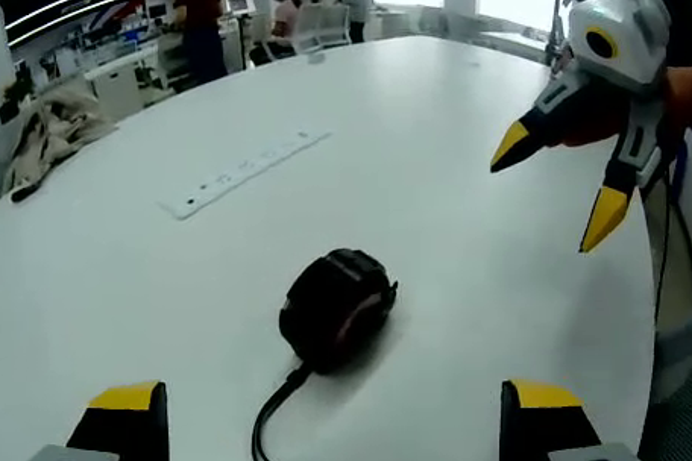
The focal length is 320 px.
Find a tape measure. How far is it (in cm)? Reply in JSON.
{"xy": [336, 305], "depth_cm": 19.5}
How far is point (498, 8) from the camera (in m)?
3.557
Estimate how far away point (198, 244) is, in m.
0.344
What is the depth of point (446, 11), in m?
4.028
